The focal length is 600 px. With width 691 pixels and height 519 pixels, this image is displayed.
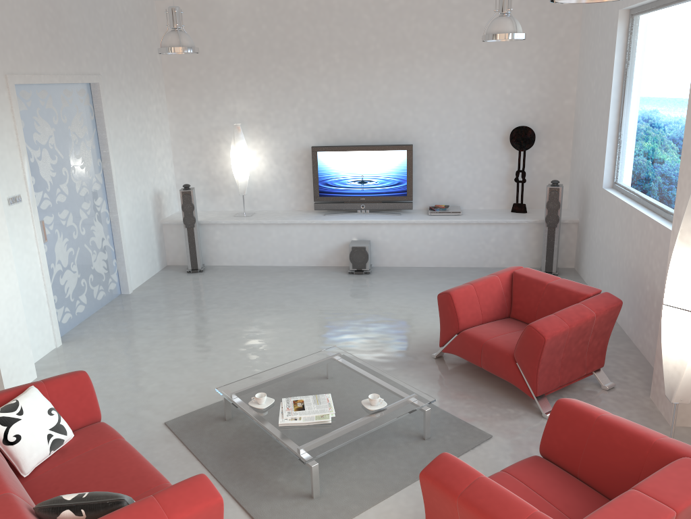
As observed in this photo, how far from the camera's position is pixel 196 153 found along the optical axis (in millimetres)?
8515

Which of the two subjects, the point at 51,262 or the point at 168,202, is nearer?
the point at 51,262

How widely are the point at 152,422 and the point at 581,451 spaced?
302cm

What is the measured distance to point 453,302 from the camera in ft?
16.4

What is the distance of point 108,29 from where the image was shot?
22.3 feet

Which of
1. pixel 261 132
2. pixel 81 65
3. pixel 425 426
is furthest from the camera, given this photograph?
pixel 261 132

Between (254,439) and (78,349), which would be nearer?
(254,439)

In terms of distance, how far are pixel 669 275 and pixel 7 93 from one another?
209 inches

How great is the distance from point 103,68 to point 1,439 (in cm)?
472

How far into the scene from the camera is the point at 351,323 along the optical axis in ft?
20.3

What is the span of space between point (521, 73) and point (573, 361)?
447 cm

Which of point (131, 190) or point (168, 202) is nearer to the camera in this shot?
point (131, 190)

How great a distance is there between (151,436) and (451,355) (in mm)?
2639

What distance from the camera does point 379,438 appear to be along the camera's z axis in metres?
4.18

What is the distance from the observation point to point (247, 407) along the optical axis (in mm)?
4101

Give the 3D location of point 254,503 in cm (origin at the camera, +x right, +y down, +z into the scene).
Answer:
(-54, 146, 358)

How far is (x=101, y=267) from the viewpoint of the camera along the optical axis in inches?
270

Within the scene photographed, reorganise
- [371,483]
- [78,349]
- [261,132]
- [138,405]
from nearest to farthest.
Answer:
[371,483] < [138,405] < [78,349] < [261,132]

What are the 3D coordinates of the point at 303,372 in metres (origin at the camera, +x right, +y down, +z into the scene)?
(-0.32, 0.86, 4.56)

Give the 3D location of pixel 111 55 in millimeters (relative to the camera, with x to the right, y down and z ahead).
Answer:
(-2689, -2341, 6863)

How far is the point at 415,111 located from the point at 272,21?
2.21m

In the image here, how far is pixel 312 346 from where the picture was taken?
570 centimetres

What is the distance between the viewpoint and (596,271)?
6.75 metres
